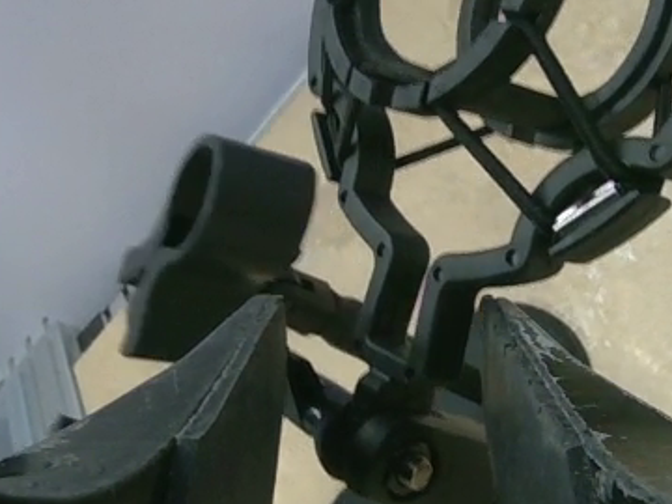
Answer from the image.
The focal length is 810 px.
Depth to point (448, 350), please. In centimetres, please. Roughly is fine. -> Roughly 14 cm.
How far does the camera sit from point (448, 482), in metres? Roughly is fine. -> Roughly 0.15 m.
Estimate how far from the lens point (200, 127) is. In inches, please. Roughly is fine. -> Roughly 31 in.
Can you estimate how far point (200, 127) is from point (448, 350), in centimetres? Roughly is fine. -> Roughly 67 cm.
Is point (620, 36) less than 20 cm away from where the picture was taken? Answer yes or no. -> No.
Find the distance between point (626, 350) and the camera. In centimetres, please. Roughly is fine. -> Roughly 42 cm.
